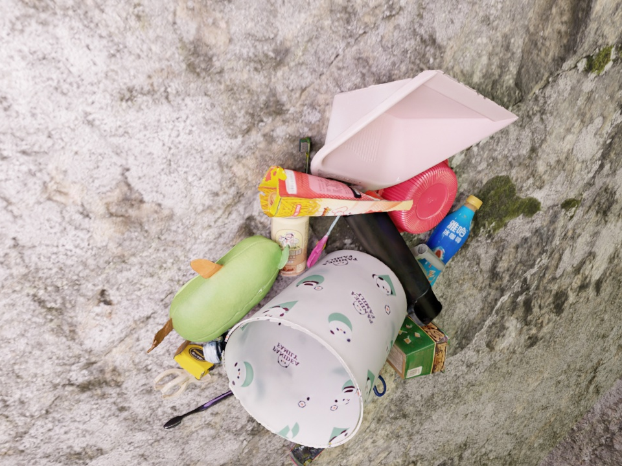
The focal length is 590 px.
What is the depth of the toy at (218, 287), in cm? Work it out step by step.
Edge pixels: (264, 236), (149, 351)
True size ≈ 24.3 cm
Size in the image = √((264 − 149)² + (351 − 236)²) = 163 px
Distance = focal length × true size / size in the image = 590 × 24.3 / 163 = 88.0 cm
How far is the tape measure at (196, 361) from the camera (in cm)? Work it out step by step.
Edge pixels: (183, 348), (208, 373)
True size ≈ 5.8 cm
Size in the image = √((208 − 183)² + (373 − 348)²) = 35 px
Distance = focal length × true size / size in the image = 590 × 5.8 / 35 = 97.8 cm
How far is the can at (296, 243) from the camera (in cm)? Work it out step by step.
Edge pixels: (290, 217), (288, 277)
True size ≈ 9.4 cm
Size in the image = √((290 − 288)² + (277 − 217)²) = 60 px
Distance = focal length × true size / size in the image = 590 × 9.4 / 60 = 92.4 cm
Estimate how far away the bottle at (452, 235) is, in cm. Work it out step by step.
Edge pixels: (478, 198), (424, 272)
True size ≈ 18.6 cm
Size in the image = √((478 − 424)² + (272 − 198)²) = 92 px
Distance = focal length × true size / size in the image = 590 × 18.6 / 92 = 119.3 cm
